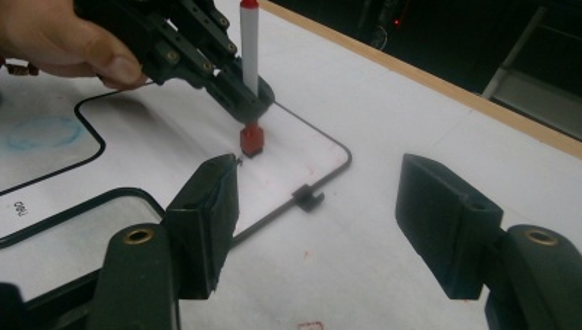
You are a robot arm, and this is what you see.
Of the two, the spot at pixel (56, 106) and the small black clip at (309, 198), which one is farther back?
=> the spot at pixel (56, 106)
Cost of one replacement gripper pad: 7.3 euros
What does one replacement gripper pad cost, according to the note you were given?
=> One replacement gripper pad costs 7.3 euros.
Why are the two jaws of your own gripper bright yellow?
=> They aren't yellow; the two jaws of my gripper are black.
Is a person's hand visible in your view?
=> Yes, part of a hand is visible at the upper left.
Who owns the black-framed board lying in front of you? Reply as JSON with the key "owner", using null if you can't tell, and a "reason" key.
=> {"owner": null, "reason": "The photo doesn't show who owns the board."}
Has the marker at (249, 51) got more than 10 cm of space between it and the camera? Reply YES or NO.
=> YES
